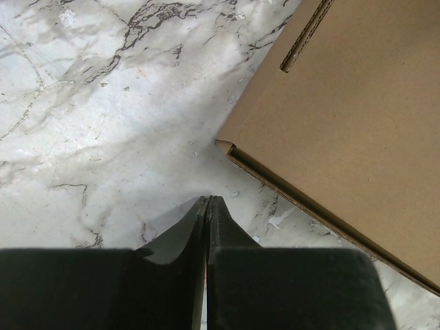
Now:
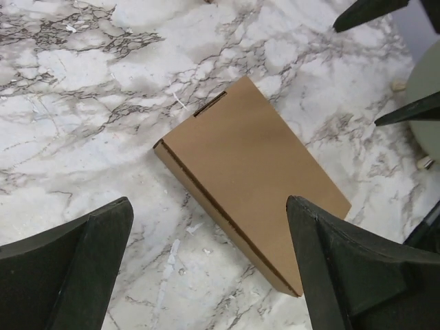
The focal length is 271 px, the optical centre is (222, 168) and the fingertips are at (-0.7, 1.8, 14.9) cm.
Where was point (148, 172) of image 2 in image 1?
[204, 135]
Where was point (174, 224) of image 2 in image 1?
[251, 215]
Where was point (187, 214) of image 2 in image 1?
[270, 198]
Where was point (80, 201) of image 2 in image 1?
[102, 195]
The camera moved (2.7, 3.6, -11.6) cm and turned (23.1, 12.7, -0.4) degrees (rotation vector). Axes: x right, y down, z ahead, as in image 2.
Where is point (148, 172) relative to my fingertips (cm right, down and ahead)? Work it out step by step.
Match in image 1: (204, 135)
Lens distortion: small
Corrected for the turn = (204, 135) rotated by (-23.1, -12.7, 0.4) degrees = (139, 248)
Shift in y = 248 − 172 = 76 px
Pixels from centre = 248 − 168 = 80 px
Depth = (focal length × move down − pixels from centre × move ahead) / shift = (271 × 3.6 − 80 × (-11.6)) / 76 = (975.6 − (-928)) / 76 = 1903.6 / 76 = 25.0 cm
Right of the camera = (x − centre x) × depth / focal length = (148 − 222) × 25.0 / 271 = -6.8 cm
Down from the camera = (y − centre y) × depth / focal length = (172 − 168) × 25.0 / 271 = 0.4 cm
From the fingertips = (right, down, depth) − fingertips = (-6.8, 0.4, 25.0) − (-0.7, 1.8, 14.9) = (-6.1, -1.4, 10.1) cm
If I closed now, would that point be between the fingertips? no
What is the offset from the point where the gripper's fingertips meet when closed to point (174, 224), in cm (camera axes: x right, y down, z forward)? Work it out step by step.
Match in image 1: (251, 215)
Lens distortion: small
Corrected for the turn = (251, 215) rotated by (-23.1, -12.7, 0.4) degrees = (189, 344)
Shift in y = 344 − 224 = 120 px
Pixels from centre = 344 − 168 = 176 px
Depth = (focal length × move down − pixels from centre × move ahead) / shift = (271 × 3.6 − 176 × (-11.6)) / 120 = (975.6 − (-2041.6)) / 120 = 3017.2 / 120 = 25.1 cm
Right of the camera = (x − centre x) × depth / focal length = (174 − 222) × 25.1 / 271 = -4.4 cm
Down from the camera = (y − centre y) × depth / focal length = (224 − 168) × 25.1 / 271 = 5.2 cm
From the fingertips = (right, down, depth) − fingertips = (-4.4, 5.2, 25.1) − (-0.7, 1.8, 14.9) = (-3.7, 3.4, 10.2) cm
If I closed now, would that point be between the fingertips? no
